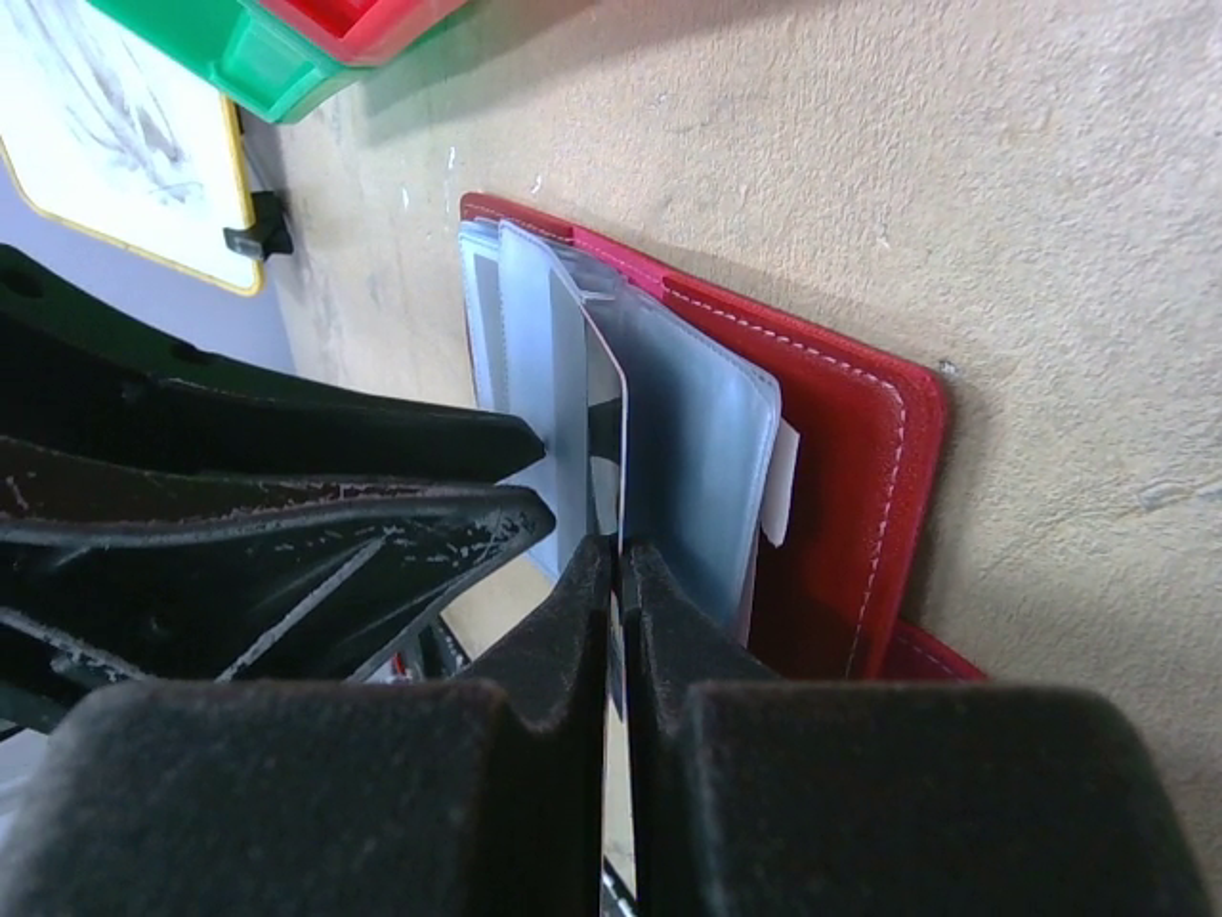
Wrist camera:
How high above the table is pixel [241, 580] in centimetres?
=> Relative to the table, the height of pixel [241, 580] is 9 centimetres.
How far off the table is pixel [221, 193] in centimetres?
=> Relative to the table, the height of pixel [221, 193] is 4 centimetres.
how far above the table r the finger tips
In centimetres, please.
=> To bring its tips level with the table, the hand must descend 2 centimetres.
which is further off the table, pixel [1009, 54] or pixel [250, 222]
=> The one that's higher is pixel [250, 222].
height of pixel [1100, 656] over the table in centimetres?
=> Relative to the table, the height of pixel [1100, 656] is 0 centimetres.
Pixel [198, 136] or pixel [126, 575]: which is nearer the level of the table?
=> Of pixel [198, 136] and pixel [126, 575], pixel [198, 136] is lower.
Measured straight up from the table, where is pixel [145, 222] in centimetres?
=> Relative to the table, the height of pixel [145, 222] is 8 centimetres.
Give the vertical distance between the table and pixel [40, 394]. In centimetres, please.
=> Relative to the table, the height of pixel [40, 394] is 11 centimetres.
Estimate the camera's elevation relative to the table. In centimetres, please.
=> The camera is 8 centimetres above the table.
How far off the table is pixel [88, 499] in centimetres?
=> Pixel [88, 499] is 10 centimetres above the table.
